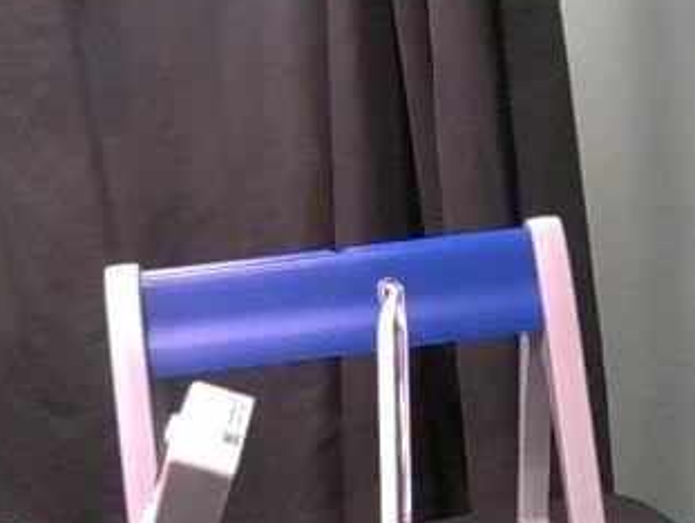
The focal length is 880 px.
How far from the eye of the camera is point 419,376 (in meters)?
1.105

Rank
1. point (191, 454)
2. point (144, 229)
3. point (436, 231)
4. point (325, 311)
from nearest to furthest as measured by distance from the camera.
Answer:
point (191, 454)
point (325, 311)
point (436, 231)
point (144, 229)

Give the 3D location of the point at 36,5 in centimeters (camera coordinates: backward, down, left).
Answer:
(-125.3, -35.9, 43.8)

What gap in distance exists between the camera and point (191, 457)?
0.928ft

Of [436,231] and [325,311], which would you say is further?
[436,231]

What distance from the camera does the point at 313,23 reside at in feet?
3.754

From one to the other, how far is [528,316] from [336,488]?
26.30 inches

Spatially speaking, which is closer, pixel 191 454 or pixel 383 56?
pixel 191 454

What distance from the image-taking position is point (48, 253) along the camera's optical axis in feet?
4.259

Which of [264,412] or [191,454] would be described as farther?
[264,412]

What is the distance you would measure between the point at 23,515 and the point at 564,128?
101.2 centimetres

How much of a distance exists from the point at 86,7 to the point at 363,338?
0.877 metres

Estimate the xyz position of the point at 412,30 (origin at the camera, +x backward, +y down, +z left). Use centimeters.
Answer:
(-99.6, -25.7, -7.2)

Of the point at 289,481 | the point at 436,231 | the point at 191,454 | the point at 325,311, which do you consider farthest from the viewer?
the point at 289,481

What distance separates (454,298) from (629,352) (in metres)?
0.842

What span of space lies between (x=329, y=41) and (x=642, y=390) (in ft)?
2.242

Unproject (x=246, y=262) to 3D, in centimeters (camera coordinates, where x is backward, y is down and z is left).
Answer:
(-57.3, 0.1, 6.5)

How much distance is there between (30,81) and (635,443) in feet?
3.434

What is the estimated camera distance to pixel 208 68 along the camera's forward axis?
1.229m

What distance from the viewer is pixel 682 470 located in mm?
1216

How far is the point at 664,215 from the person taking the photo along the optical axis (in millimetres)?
1180

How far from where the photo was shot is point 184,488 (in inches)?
11.32

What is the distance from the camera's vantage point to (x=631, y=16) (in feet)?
3.942
